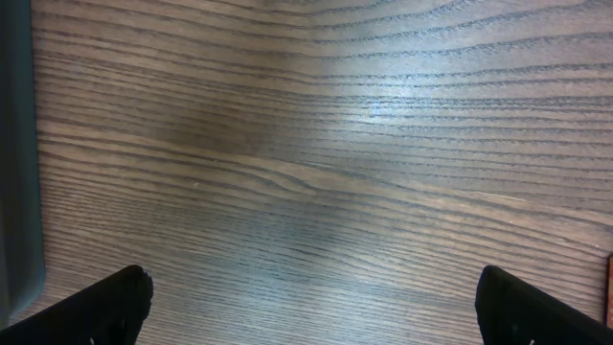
Estimate depth: the counter at 306,144. Report lengths in centimetres. Answer in a sentence.
The camera's distance to the counter at 306,144 comes out to 18.3 cm.
Pixel 395,139 or pixel 138,309, which one's closer? Answer in a sentence.
Weighing pixel 138,309 against pixel 395,139 for camera distance, the nearer is pixel 138,309.
Is pixel 592,19 located more distant from the camera compared to pixel 421,311? Yes or no?
No.
Checking: how far is pixel 351,282 from my camera right now? Report lengths in centimetres. Answer in a sentence.
In this image, the depth of pixel 351,282 is roughly 20.5 cm.
How far would I have to move to get from pixel 421,311 to the counter at 306,144 in a straight line? Report lengths in centimetres. Answer in a sentence.
A straight line from pixel 421,311 to the counter at 306,144 would be 13.7 cm long.
